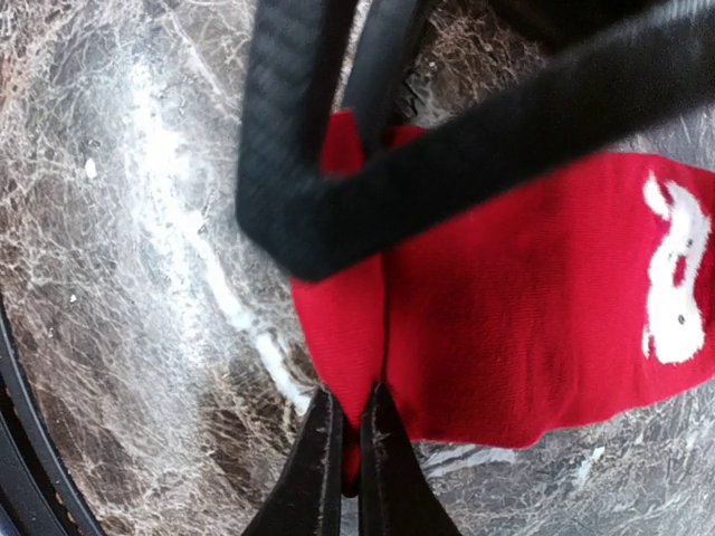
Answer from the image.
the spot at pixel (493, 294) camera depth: 9.4 cm
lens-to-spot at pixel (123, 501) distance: 9.0 cm
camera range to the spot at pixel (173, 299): 8.7 cm
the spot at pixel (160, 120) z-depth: 8.2 cm
